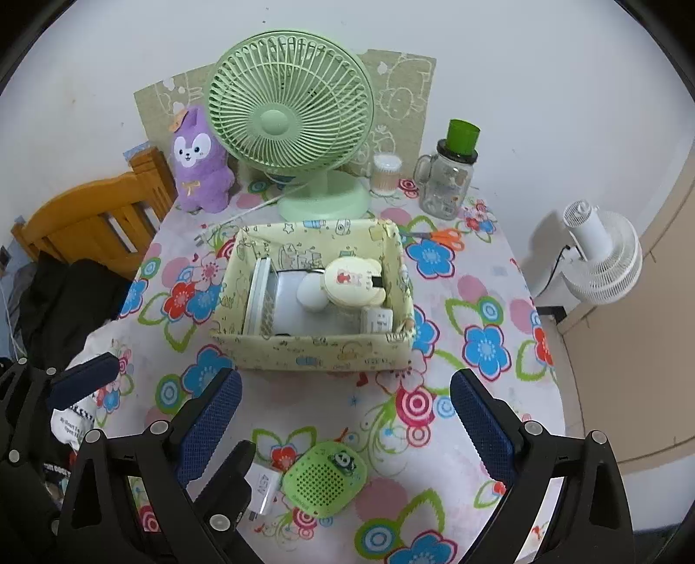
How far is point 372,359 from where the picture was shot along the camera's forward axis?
0.891 feet

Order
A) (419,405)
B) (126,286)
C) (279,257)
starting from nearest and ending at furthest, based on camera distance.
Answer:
(419,405) < (279,257) < (126,286)

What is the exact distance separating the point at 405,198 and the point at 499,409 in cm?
48.8

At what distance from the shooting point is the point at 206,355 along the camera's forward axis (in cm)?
31.7

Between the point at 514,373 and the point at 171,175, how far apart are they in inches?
30.44

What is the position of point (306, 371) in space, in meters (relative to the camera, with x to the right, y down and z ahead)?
(-0.048, 0.090, 0.314)

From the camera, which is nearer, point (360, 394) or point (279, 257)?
point (360, 394)

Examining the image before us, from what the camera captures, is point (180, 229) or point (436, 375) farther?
point (180, 229)

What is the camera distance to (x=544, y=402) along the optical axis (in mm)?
281

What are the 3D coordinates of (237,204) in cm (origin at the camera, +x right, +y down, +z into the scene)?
(-21.7, -18.6, 48.7)

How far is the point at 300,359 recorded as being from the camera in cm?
26.5

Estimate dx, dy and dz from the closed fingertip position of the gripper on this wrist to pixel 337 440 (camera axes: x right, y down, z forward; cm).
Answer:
(-1.0, 12.4, 14.0)

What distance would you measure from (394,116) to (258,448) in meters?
0.584

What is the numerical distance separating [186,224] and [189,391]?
0.339 m

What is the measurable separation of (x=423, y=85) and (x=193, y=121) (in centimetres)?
43.6

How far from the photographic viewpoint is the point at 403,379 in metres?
0.309

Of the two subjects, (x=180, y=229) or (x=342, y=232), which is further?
(x=180, y=229)

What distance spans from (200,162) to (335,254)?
0.320 meters

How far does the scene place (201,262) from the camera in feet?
1.327

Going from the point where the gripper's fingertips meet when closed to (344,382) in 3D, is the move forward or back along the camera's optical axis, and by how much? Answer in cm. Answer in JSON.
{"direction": "forward", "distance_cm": 17.8}

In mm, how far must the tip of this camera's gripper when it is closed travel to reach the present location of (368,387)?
191

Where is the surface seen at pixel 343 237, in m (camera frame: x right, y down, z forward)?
(-0.003, -0.073, 0.327)

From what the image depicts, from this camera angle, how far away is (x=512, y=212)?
0.620 metres

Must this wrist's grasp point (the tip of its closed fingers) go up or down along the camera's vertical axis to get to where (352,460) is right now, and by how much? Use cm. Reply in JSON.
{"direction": "down", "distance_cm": 14.0}

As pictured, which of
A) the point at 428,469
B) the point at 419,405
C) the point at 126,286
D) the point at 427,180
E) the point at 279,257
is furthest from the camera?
the point at 126,286

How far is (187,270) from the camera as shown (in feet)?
1.297

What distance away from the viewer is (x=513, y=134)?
0.424m
